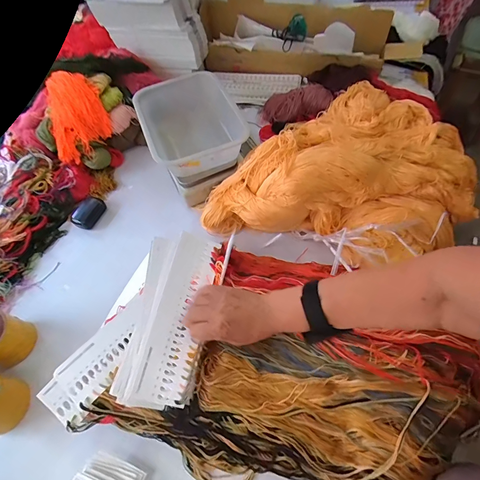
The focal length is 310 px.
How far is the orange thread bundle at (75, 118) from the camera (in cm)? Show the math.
Edges: (56, 71), (79, 164)
Physical size: about 22.0 cm
Apparent size = sqrt((79 - 56)^2 + (164 - 71)^2) = 96 px
Distance from the camera = focal length * physical size / apparent size = 310 * 22.0 / 96 = 71.0 cm
